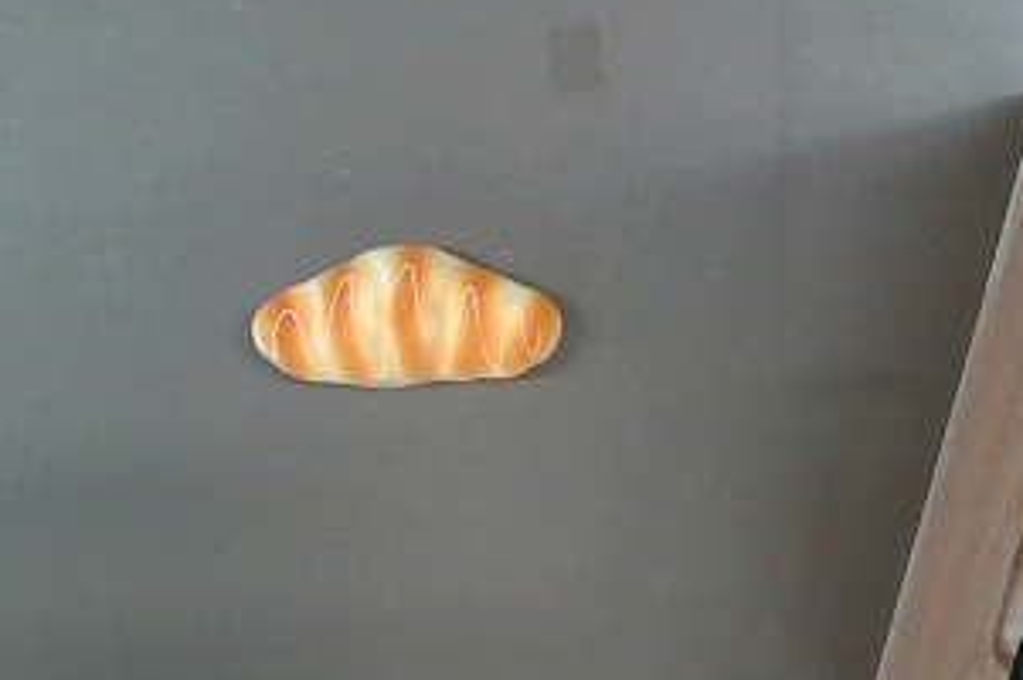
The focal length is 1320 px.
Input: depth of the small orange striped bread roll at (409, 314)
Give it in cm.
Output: 58 cm.
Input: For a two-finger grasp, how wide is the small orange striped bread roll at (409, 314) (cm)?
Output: 6 cm
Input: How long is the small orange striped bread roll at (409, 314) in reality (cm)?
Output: About 13 cm.
